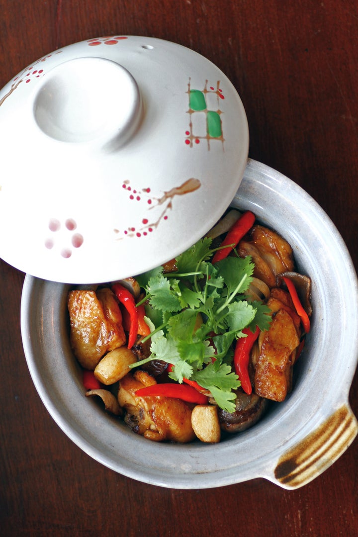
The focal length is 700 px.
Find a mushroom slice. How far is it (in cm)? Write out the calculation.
Position in the image: (242, 412)
Endpoints: (221, 428), (262, 398)
Span in the image = sqrt((262 - 221)^2 + (428 - 398)^2) = 51 px
True span ≈ 3.3 cm
Depth = focal length * true span / span in the image = 700 * 3.3 / 51 = 45.3 cm
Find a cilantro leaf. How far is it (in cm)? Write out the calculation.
Position in the image: (219, 384)
Endpoints: (205, 368), (234, 408)
Span in the image = sqrt((234 - 205)^2 + (408 - 368)^2) = 49 px
True span ≈ 3.1 cm
Depth = focal length * true span / span in the image = 700 * 3.1 / 49 = 44.3 cm
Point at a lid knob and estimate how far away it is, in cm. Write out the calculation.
Position in the image: (88, 102)
Endpoints: (35, 102), (140, 103)
Span in the image = sqrt((140 - 35)^2 + (103 - 102)^2) = 105 px
True span ≈ 5.4 cm
Depth = focal length * true span / span in the image = 700 * 5.4 / 105 = 36.0 cm
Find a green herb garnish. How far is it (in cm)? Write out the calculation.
Position in the image: (202, 318)
Endpoints: (197, 242), (221, 407)
Span in the image = sqrt((221 - 197)^2 + (407 - 242)^2) = 167 px
True span ≈ 10.5 cm
Depth = focal length * true span / span in the image = 700 * 10.5 / 167 = 44.0 cm
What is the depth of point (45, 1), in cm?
52.5
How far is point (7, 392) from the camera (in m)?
0.490
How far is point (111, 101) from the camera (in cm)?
35.8
